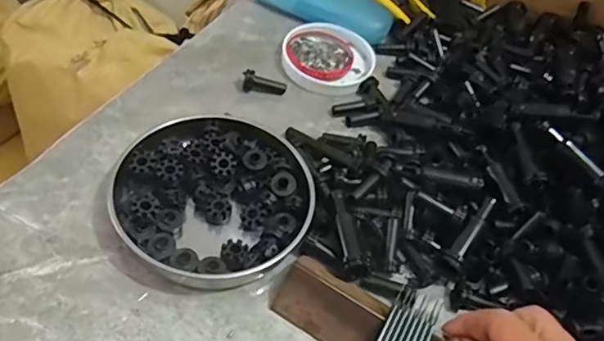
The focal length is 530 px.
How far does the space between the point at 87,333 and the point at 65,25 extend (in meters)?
0.636

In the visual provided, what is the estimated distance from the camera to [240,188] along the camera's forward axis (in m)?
0.396

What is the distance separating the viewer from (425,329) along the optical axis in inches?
12.92

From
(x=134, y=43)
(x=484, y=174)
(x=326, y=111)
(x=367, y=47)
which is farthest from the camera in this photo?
(x=134, y=43)

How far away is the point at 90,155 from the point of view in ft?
1.343

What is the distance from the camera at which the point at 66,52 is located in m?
0.803

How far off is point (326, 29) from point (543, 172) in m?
0.246

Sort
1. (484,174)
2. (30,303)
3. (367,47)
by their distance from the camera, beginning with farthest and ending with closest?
(367,47) > (484,174) > (30,303)

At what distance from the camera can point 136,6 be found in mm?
862

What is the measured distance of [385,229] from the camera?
385mm

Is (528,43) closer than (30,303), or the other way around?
(30,303)

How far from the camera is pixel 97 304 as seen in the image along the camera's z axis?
338 millimetres

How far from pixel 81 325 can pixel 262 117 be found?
0.716 feet

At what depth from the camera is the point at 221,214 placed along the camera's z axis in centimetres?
38.3

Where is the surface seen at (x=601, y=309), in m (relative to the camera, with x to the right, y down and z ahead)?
(0.201, 0.093, 0.356)

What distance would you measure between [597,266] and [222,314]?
257 millimetres

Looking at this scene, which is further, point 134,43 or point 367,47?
point 134,43

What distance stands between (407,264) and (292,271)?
9.5cm

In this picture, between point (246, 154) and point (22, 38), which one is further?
point (22, 38)

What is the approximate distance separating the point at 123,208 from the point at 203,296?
3.41 inches

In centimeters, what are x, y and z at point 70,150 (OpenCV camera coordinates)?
(-17.7, -1.5, 40.7)

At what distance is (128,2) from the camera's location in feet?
2.811

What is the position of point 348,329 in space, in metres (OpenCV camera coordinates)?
(0.029, 0.101, 0.339)
